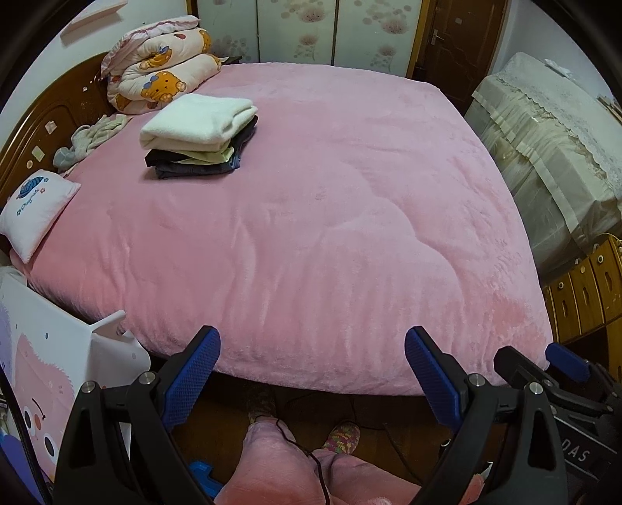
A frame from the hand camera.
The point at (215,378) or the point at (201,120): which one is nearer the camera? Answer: The point at (201,120) is closer.
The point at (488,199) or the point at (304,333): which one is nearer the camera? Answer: The point at (304,333) is closer.
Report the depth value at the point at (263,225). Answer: About 518 millimeters.
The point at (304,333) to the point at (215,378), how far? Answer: 706 millimeters
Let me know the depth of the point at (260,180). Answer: About 590 millimeters from the camera.
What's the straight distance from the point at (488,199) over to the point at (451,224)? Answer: About 251 millimeters.
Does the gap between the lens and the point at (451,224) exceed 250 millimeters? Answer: yes
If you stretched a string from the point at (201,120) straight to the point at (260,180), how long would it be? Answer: About 243 millimeters.
